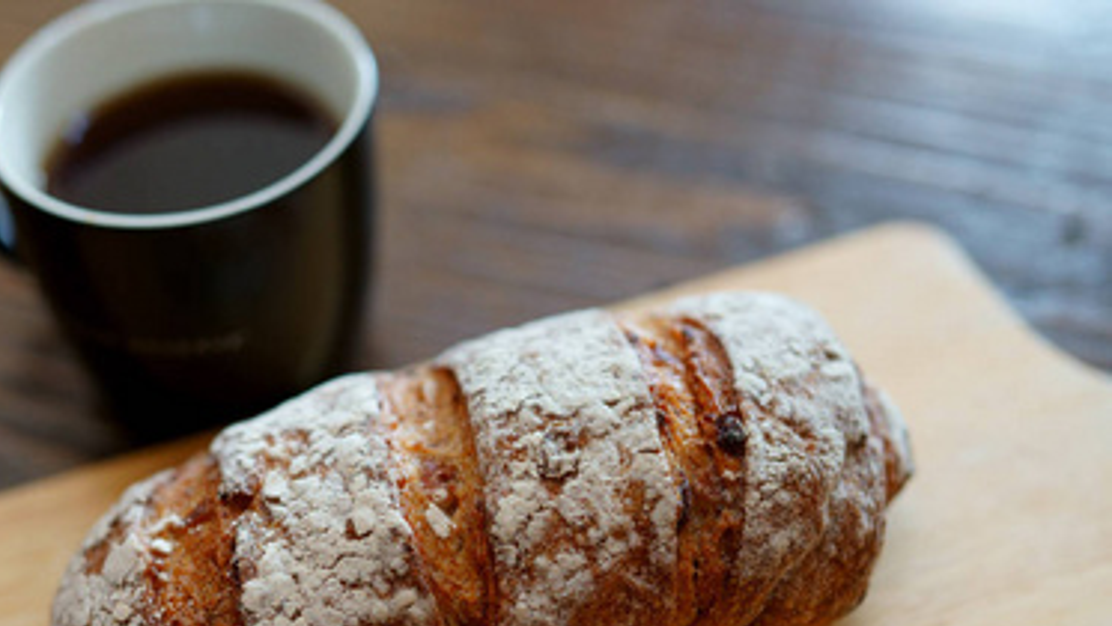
**Question:** How long does the black coffee measure from end to end?
**Answer:** 7 cm

**Question:** Compare the depth of the black coffee and the bread loaf; which is closer to the camera?
**Answer:** the bread loaf

**Question:** Please compute the straight-line distance between the black coffee at (186, 144) and the bread loaf at (475, 549).
**Answer:** 13 cm

